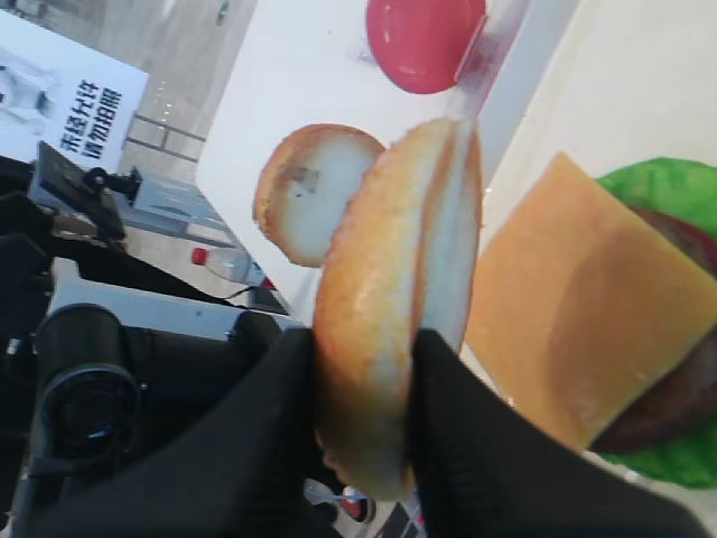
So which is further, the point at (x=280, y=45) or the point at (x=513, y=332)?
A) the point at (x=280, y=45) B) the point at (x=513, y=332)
A) the point at (x=280, y=45)
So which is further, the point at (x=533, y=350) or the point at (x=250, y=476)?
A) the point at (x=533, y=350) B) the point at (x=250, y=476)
A) the point at (x=533, y=350)
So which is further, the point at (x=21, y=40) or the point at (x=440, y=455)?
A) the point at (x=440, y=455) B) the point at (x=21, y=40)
B) the point at (x=21, y=40)
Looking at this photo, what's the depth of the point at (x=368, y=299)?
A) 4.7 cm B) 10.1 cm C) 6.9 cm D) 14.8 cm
B) 10.1 cm
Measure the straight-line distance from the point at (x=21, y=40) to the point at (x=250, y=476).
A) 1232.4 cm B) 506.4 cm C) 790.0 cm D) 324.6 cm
D) 324.6 cm
